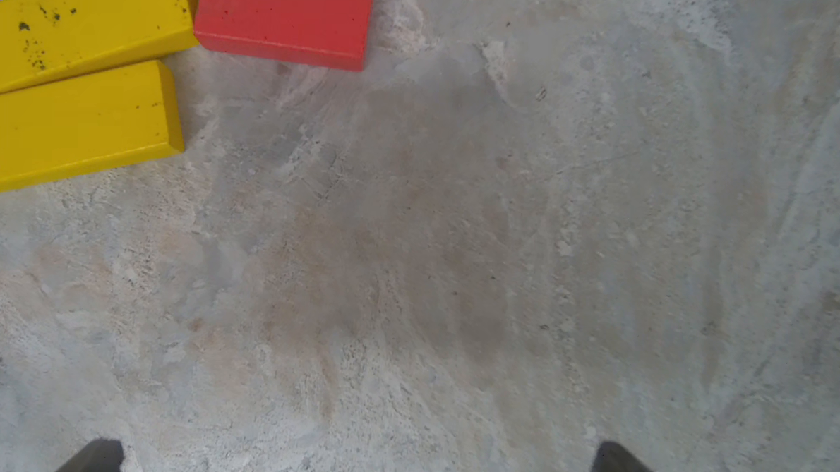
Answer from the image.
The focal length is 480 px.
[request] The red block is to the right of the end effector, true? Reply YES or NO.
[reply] NO
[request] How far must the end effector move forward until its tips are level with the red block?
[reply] 4.5 inches
